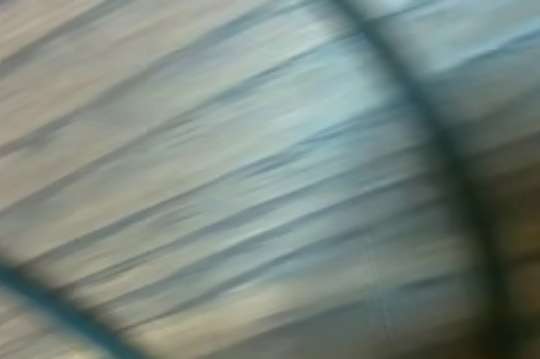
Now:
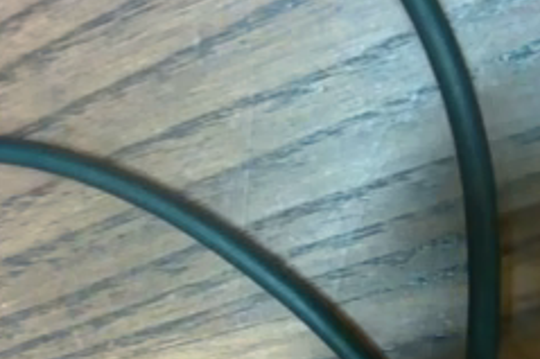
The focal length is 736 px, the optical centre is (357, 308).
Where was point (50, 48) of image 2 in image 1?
out of view
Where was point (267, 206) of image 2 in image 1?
[37, 246]
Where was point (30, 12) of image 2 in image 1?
out of view
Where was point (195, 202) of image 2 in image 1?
out of view
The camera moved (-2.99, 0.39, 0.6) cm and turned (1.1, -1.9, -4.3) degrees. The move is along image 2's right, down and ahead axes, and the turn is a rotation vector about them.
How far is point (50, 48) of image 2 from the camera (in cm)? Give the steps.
In image 1: out of view, so can't triangulate
Depth by eye ≈ 10.7 cm
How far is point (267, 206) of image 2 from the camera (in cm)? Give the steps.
In image 1: (37, 246)
Lens distortion: small
With the camera's turn undone = (37, 246) rotated by (-1.1, 1.9, 4.3) degrees = (71, 238)
Disparity in x = 71 - 267 = -196 px
Pixels from centre = 71 - 357 = -286 px
Depth = (focal length · move right - pixels from centre · move ahead) / disparity = (736 · (-2.99) - (-286) · 0.6) / (-196) = (-2200.64 - (-171.6)) / (-196) = -2029.04 / (-196) = 10.4 cm
